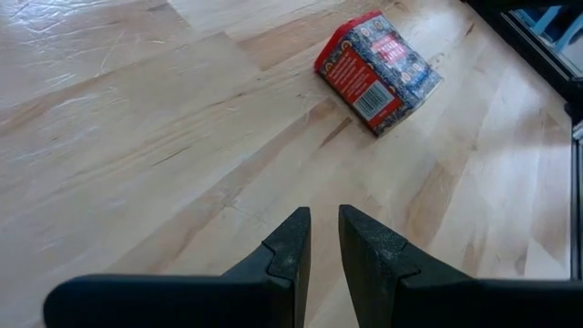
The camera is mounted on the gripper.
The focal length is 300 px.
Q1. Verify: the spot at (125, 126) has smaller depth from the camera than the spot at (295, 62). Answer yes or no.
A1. Yes

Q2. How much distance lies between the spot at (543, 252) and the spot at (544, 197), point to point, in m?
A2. 0.079

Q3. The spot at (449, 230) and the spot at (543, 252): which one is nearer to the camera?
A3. spot at (449, 230)

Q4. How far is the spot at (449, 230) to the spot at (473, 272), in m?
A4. 0.035

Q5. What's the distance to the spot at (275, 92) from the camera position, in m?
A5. 0.215

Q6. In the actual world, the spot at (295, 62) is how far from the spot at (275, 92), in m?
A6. 0.041

